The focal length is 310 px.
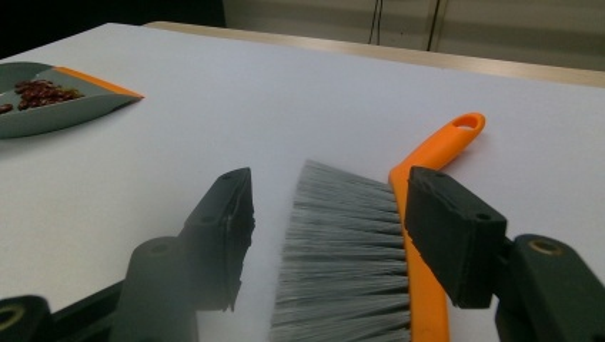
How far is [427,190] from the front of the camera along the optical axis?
8.4 centimetres

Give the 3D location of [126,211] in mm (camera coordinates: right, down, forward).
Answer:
(-118, 28, 207)

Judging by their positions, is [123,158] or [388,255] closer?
[388,255]

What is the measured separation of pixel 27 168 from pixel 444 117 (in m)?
0.353

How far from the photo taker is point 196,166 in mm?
240

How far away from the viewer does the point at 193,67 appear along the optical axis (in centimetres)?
39.1

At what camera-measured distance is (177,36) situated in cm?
49.5

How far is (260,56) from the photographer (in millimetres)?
409

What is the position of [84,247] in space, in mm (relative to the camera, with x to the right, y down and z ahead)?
(-132, 47, 187)

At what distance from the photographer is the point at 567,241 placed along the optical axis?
17.2cm

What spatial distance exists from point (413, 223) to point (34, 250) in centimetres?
22.0

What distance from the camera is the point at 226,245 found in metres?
0.070

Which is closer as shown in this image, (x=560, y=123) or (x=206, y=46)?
(x=560, y=123)

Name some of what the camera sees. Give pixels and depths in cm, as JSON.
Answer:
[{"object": "brush", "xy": [364, 262], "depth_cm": 15.5}]

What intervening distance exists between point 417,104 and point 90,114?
1.041 feet

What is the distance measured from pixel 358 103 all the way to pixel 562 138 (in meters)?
0.166

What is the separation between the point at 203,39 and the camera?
1.560 feet

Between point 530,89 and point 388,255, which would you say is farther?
point 530,89
